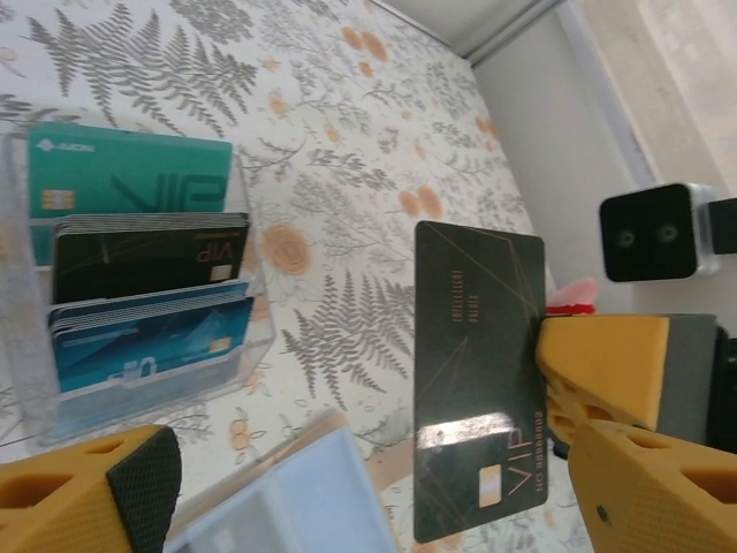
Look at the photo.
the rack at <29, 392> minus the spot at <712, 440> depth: 4.4 centimetres
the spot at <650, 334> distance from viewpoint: 13.6 centimetres
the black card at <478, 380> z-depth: 13.1 centimetres
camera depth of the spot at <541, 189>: 75.5 centimetres
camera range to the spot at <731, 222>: 18.2 centimetres
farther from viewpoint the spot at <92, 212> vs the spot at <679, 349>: The spot at <92, 212>
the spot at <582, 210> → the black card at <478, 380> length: 67.8 centimetres
